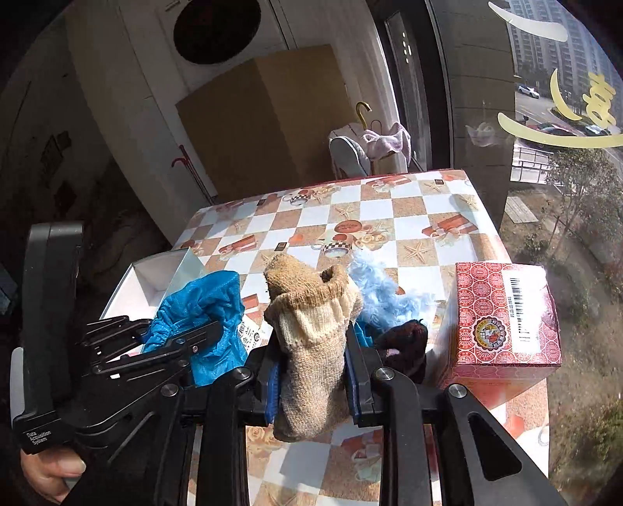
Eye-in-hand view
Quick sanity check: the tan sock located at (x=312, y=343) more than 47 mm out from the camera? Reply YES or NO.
YES
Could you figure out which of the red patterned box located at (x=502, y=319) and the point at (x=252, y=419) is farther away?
The red patterned box located at (x=502, y=319)
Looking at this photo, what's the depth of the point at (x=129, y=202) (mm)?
1538 mm
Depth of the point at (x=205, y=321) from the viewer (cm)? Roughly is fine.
18 cm
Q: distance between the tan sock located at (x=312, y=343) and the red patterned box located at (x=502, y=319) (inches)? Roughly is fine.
5 in
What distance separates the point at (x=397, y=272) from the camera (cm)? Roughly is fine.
35 cm
